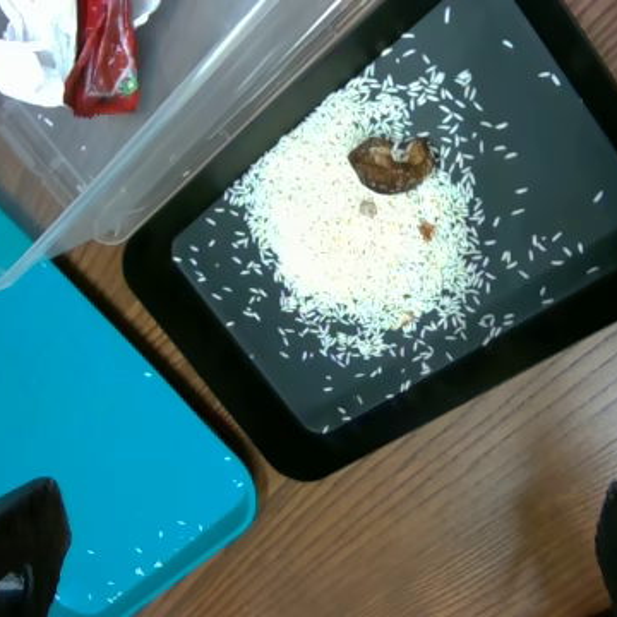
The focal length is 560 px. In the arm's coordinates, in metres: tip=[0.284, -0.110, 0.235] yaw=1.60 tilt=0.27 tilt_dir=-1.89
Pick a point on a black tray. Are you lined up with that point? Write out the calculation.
Black tray: pixel (290, 396)
Going straight down, the gripper lands at: (439, 231)
Error right in the picture ≈ -0.092 m
Error up in the picture ≈ -0.118 m
Picture right, in the arm's axes = (cos(yaw), sin(yaw)) = (cos(1.60), sin(1.60)) = (-0.029, 1.000)
Picture up, in the arm's axes = (-sin(yaw), cos(yaw)) = (-1.000, -0.029)
Move = error right × picture right + error up × picture up = -0.092 × (-0.029, 1.000) + (-0.118) × (-1.000, -0.029) = (0.121, -0.089) m
Goal = tip + move = (0.284, -0.110) + (0.121, -0.089) = (0.405, -0.199) m
Distance to move = √(0.121² + (-0.089)²) = 0.150 m
Lined up (within 0.02 m)? 0.150 ≥ 0.02, so no
